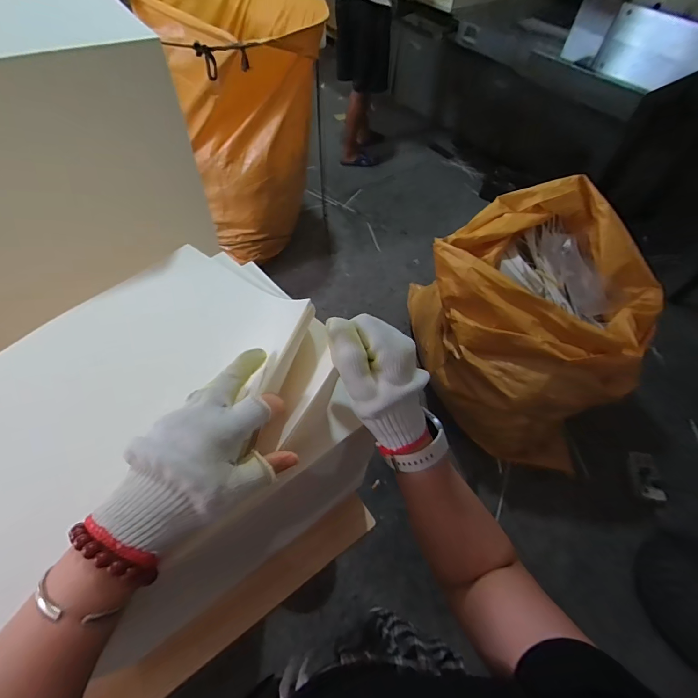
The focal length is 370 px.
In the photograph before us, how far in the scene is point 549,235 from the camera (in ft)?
4.089

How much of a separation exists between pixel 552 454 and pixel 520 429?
14.7 cm

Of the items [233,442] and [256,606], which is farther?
[256,606]

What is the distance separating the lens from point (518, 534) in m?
1.237

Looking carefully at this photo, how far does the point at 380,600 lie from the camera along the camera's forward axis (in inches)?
45.95

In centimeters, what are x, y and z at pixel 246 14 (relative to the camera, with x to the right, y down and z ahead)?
(-42.9, -140.4, 155.0)

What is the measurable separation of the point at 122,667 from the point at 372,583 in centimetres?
90.8

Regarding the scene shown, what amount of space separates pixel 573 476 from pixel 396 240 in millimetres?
1389

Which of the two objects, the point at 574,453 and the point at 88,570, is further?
the point at 574,453

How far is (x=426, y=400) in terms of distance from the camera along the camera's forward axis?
149.6 cm

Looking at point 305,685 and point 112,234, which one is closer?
point 305,685

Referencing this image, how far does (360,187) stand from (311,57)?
993mm

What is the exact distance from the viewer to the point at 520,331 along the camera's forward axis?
1.137 metres

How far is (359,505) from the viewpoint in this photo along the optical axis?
1.879 ft

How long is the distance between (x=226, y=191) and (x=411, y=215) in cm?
102.9

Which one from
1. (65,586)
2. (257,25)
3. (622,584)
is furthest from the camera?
(257,25)

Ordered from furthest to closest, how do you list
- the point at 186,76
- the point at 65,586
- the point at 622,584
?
the point at 186,76 → the point at 622,584 → the point at 65,586

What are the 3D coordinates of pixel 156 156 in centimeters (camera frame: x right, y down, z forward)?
(-25.0, -25.1, 48.0)

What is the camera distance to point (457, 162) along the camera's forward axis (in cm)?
230.6

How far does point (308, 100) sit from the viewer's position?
1433 millimetres

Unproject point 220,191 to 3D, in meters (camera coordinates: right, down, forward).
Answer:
(-0.561, -0.687, 1.606)

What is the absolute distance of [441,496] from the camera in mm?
336

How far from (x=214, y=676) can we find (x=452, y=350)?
3.728ft
